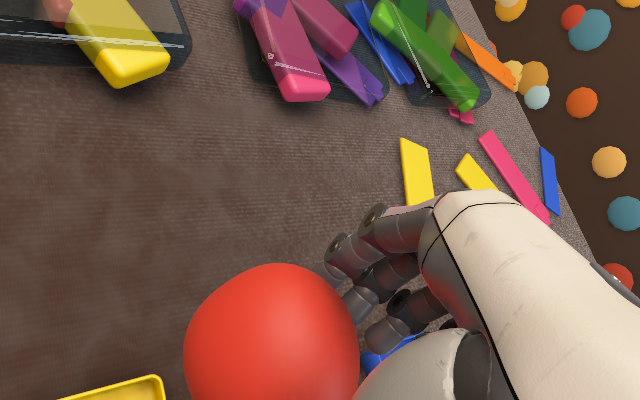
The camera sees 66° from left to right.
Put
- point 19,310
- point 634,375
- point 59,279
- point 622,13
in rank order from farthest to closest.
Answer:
1. point 622,13
2. point 59,279
3. point 19,310
4. point 634,375

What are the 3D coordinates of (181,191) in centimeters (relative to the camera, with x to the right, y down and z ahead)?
(-15.5, -1.0, 55.2)

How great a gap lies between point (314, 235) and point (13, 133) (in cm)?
35.0

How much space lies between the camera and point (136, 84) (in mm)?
577

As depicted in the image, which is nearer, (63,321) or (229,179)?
(63,321)

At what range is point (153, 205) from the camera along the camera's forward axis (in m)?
0.53

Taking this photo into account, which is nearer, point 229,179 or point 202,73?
point 229,179

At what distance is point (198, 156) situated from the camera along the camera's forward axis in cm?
58.6

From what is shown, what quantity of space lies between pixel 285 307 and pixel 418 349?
0.07m

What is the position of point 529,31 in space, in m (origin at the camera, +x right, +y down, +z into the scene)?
(0.638, -0.513, 1.500)

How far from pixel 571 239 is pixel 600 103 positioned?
1.693 feet

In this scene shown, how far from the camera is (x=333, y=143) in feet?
2.42

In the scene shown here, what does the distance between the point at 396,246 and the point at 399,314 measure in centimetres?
4.7

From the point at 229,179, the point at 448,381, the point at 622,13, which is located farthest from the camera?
the point at 622,13

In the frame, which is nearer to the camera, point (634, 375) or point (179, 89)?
point (634, 375)

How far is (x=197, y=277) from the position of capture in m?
0.52

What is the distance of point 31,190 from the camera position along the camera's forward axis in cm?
46.0

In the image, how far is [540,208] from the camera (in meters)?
1.00

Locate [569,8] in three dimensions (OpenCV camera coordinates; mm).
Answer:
(710, -545, 1400)

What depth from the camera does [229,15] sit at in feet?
2.37

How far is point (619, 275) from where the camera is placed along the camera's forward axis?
52.28 inches

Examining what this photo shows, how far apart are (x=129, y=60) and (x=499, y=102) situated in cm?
87.4

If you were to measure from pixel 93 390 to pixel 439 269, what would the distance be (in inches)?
14.99
